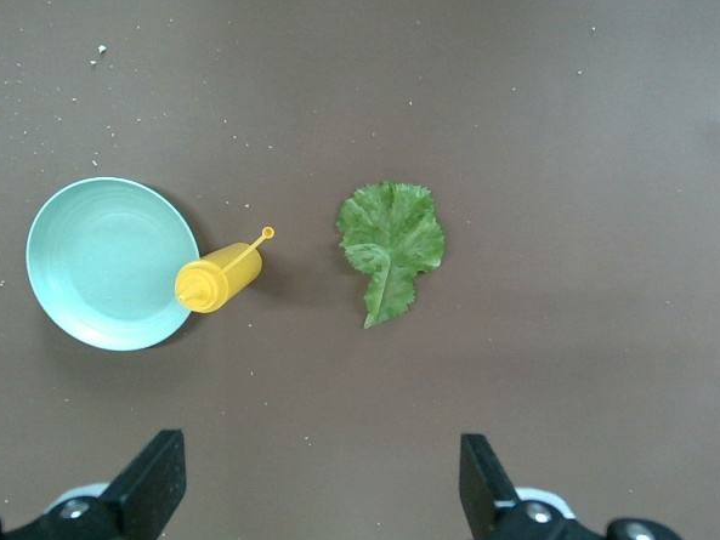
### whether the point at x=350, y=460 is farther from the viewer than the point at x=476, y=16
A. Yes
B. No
A

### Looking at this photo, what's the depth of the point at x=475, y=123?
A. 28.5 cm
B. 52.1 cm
B

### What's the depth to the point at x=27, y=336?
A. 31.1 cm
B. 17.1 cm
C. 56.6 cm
C

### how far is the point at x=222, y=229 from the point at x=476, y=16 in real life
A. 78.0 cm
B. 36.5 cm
B

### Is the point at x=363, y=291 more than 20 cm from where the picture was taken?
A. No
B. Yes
B

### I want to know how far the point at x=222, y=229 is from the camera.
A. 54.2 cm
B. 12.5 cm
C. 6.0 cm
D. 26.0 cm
A

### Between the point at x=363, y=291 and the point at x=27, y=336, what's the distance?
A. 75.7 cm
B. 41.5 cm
B

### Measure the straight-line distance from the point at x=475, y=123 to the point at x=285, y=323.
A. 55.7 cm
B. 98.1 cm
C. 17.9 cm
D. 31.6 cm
D

